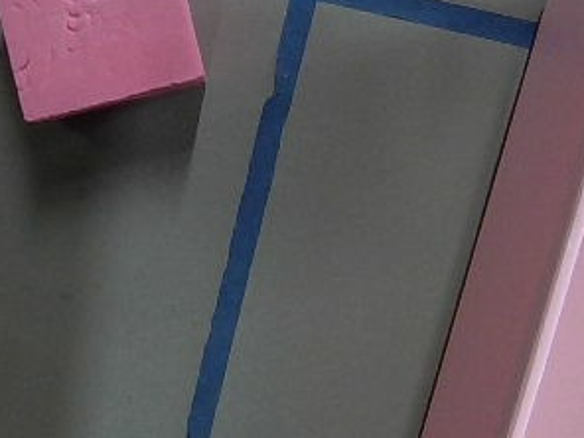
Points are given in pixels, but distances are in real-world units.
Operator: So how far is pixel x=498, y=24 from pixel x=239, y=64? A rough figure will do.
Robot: Approximately 10 cm.
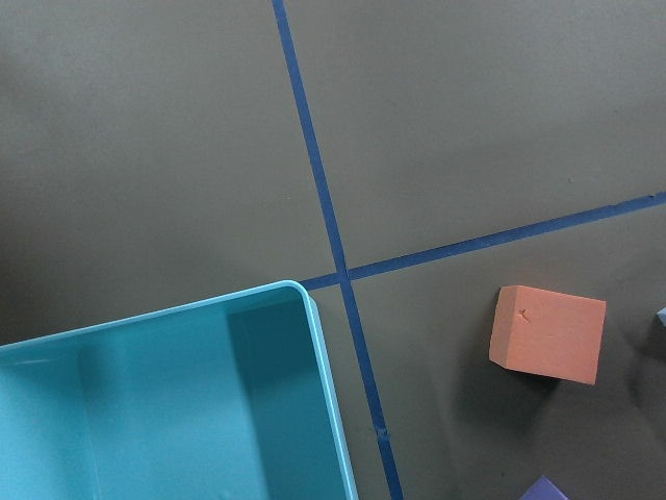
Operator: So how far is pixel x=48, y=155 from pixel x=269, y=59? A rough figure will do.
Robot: Approximately 23 cm.
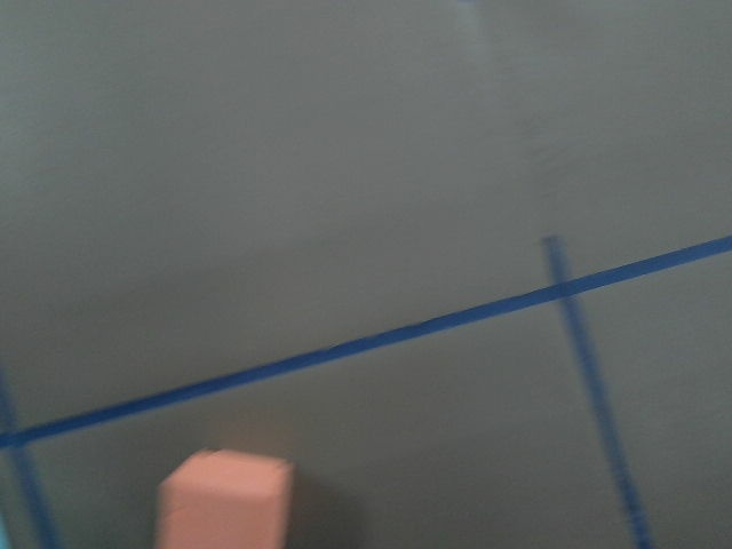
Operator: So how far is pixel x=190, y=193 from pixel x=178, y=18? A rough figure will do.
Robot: Approximately 12 cm.
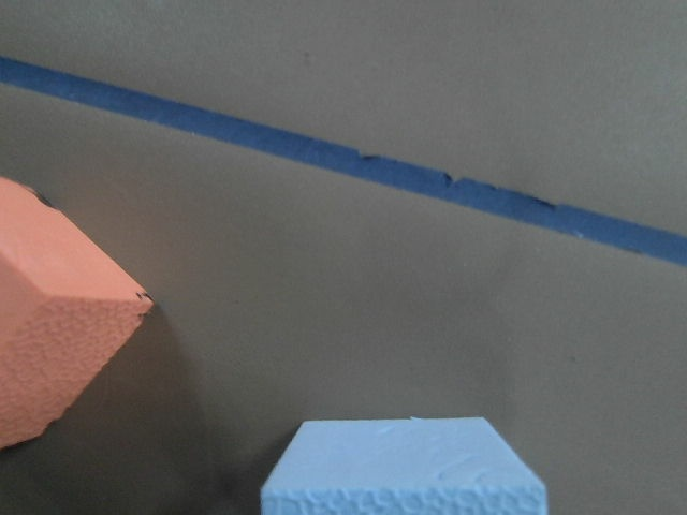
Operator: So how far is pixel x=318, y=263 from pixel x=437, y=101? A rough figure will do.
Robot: Approximately 7 cm.
